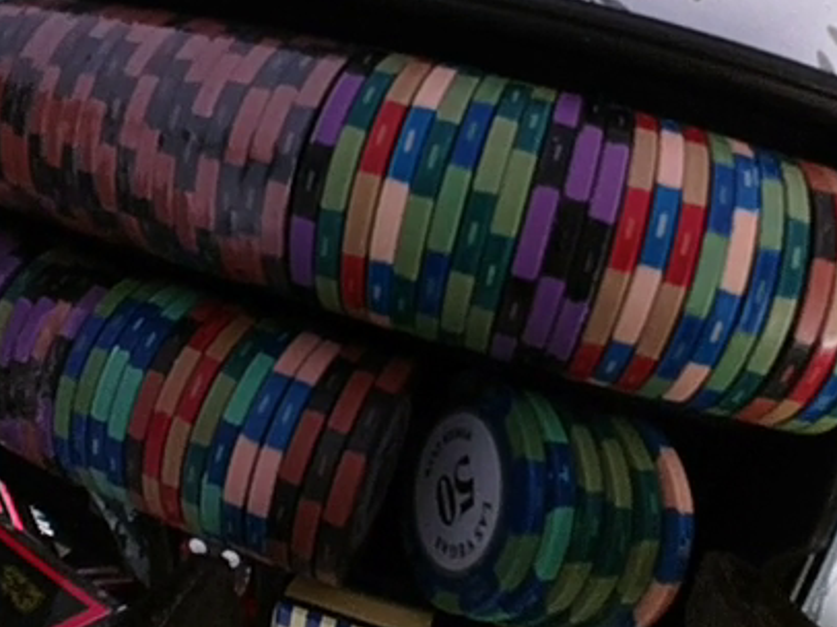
Using the gripper's own axes, the move from the fingertips to the black case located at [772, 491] is 5 centimetres to the right, 1 centimetre up and 1 centimetre forward.
